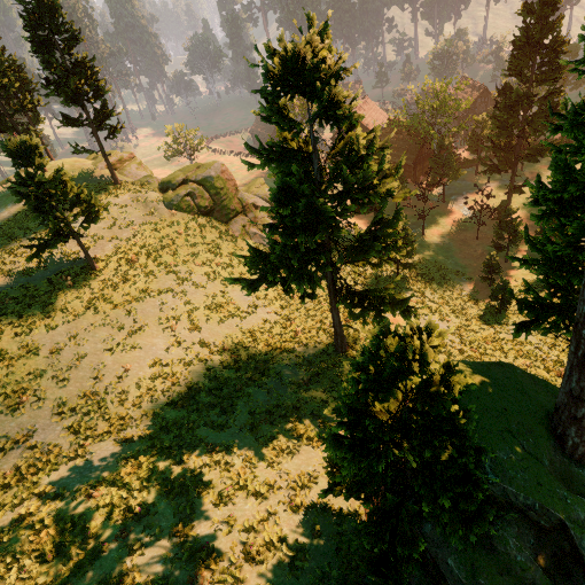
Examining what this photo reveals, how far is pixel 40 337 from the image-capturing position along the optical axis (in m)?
20.3

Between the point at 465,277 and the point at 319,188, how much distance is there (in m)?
25.2

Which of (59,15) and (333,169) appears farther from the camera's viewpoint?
(59,15)

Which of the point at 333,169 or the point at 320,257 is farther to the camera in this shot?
the point at 320,257

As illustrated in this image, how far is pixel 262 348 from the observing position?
77.7 ft

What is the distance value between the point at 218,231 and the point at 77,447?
1984cm

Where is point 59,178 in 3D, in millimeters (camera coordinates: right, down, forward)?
(-13119, -6521, 21098)

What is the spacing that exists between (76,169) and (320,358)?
31.1m

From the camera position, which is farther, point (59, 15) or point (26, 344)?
point (59, 15)

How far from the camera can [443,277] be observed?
111 feet

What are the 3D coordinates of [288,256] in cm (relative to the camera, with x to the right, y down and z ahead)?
(-14, -166, 1634)

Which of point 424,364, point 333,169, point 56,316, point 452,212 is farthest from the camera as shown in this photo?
point 452,212

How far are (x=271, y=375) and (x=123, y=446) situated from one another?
736 centimetres

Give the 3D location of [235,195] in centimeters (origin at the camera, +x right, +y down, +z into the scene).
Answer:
(-524, -918, 3420)

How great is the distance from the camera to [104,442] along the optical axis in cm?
1635

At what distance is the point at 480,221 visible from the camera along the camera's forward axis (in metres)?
40.7

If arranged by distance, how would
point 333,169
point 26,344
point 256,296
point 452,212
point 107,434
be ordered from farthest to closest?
1. point 452,212
2. point 256,296
3. point 26,344
4. point 107,434
5. point 333,169

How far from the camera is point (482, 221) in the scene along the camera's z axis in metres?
40.9

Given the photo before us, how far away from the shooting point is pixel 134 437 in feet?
54.0

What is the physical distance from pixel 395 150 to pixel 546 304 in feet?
148

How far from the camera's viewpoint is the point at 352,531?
12.0 m

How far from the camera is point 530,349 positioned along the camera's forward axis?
23.3m

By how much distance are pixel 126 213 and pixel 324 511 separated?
85.0ft
